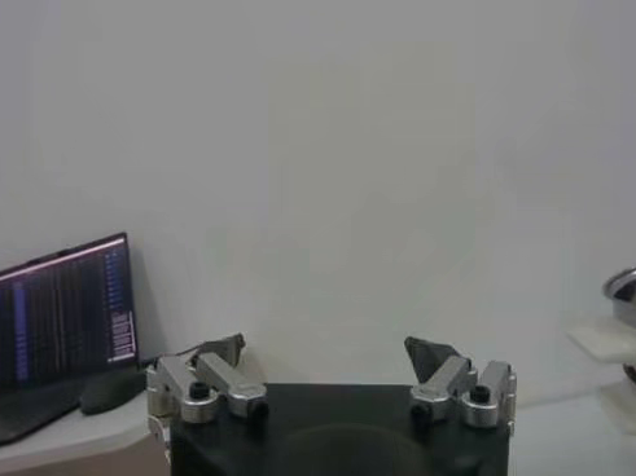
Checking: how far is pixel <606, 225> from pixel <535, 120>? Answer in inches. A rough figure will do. 7
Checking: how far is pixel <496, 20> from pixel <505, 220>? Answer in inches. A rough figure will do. 12
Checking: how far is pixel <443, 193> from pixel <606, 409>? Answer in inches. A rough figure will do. 15
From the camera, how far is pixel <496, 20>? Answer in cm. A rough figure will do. 65
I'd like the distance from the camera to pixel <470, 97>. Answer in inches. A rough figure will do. 26
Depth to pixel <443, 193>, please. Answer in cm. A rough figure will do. 68
